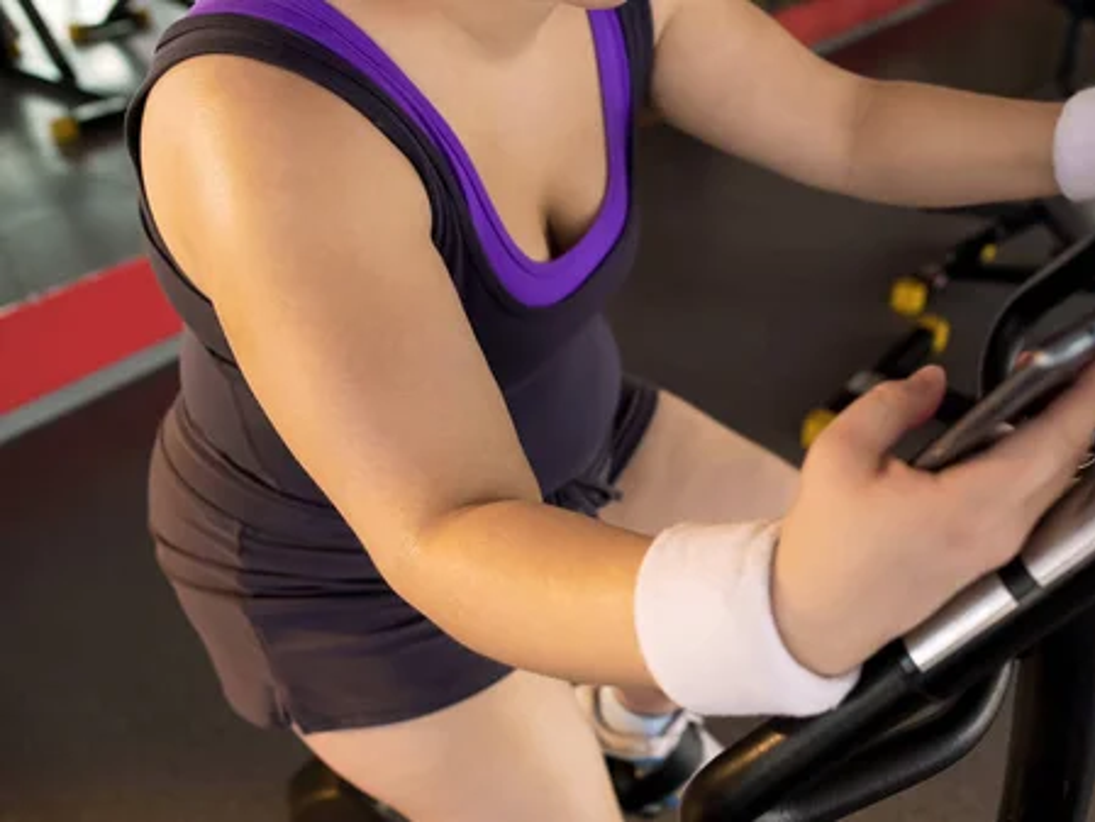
From the camera's viewpoint, the closer of the smartphone and the gray shorts is the smartphone.
From the camera's viewpoint, the closer of the white wristband near x=723, y=625 and the surface at x=591, y=186 is the white wristband near x=723, y=625.
From the camera's viewpoint, the closer of the surface at x=866, y=684 and the surface at x=288, y=554 is the surface at x=866, y=684.
The surface at x=579, y=535 is at a depth of 72.7 cm.
The surface at x=591, y=186 and the surface at x=288, y=554 sit about 32.1 cm from each other.
The estimated distance from the white wristband near x=723, y=625 to the smartphone near x=1047, y=371 is 17.0 cm.
